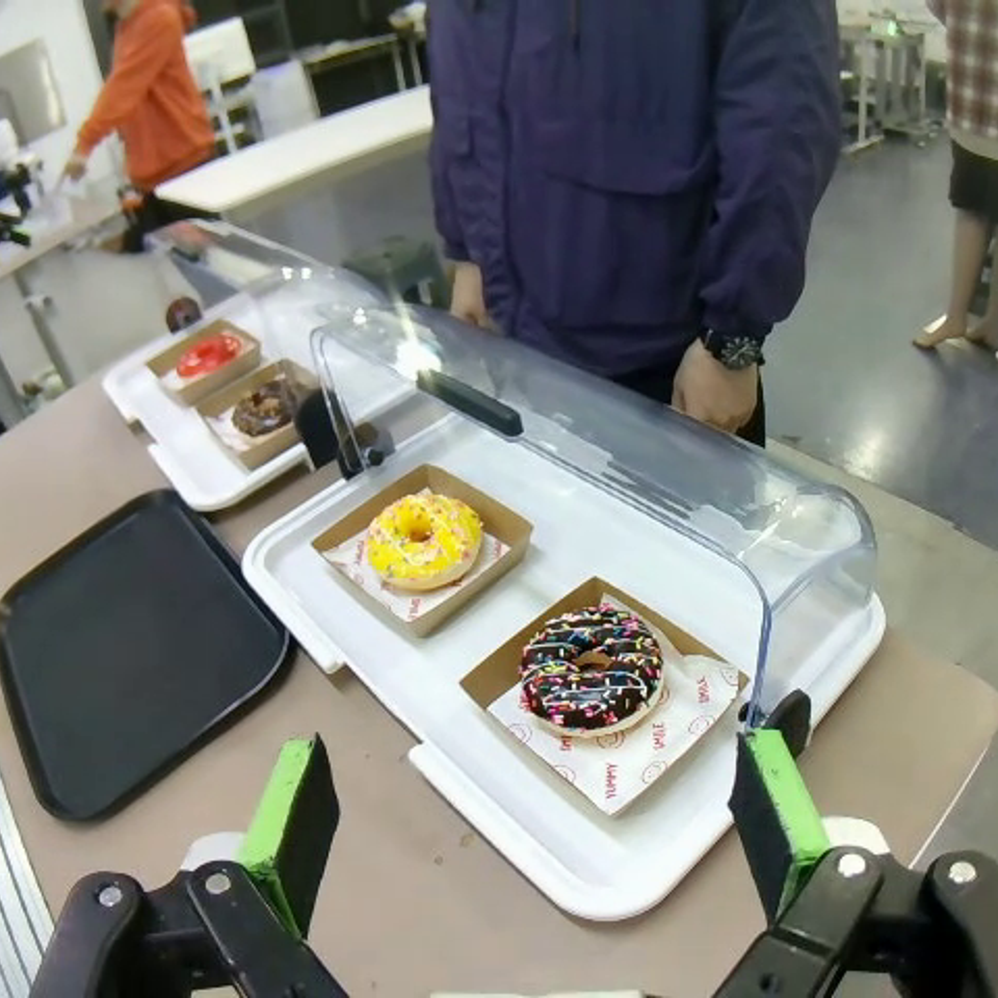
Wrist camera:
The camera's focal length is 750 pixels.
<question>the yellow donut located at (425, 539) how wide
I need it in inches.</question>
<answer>3.7 in</answer>
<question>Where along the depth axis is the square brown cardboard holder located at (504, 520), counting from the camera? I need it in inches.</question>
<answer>23.8 in</answer>
